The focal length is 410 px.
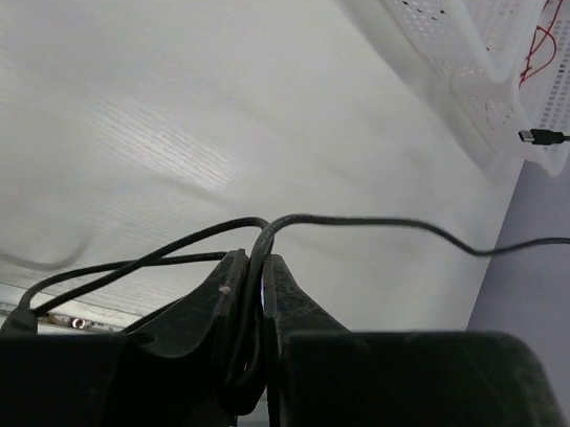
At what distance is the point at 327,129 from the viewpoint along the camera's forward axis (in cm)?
44.1

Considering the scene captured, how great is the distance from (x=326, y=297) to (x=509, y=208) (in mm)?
574

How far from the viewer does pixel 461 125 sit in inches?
24.80

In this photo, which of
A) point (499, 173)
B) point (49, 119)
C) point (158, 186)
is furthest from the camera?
point (499, 173)

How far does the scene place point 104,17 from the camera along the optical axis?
0.907ft

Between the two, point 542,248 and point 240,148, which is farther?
point 542,248

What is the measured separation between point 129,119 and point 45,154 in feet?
0.21

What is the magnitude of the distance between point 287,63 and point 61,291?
27.7cm

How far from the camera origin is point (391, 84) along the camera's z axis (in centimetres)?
50.0

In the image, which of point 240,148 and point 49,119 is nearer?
point 49,119

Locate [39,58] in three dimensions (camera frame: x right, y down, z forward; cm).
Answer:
(-15.7, -9.9, 25.5)

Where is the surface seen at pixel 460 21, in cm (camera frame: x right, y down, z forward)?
(16.4, -18.0, 38.8)

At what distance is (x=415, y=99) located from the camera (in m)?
0.54

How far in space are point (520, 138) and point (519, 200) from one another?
13.61 inches

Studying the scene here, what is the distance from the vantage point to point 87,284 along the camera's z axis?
0.987 ft

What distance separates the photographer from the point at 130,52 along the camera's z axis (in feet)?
0.96

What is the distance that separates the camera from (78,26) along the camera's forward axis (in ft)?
0.88

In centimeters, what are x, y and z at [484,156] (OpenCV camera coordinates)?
(33.8, -9.7, 70.4)

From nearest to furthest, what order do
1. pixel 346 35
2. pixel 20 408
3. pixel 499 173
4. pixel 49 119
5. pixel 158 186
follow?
pixel 20 408, pixel 49 119, pixel 158 186, pixel 346 35, pixel 499 173

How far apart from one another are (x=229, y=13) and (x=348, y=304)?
1.175 feet

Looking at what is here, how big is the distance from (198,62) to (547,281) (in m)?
0.76

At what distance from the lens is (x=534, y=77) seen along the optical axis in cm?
72.3

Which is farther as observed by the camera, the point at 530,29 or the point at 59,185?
the point at 530,29
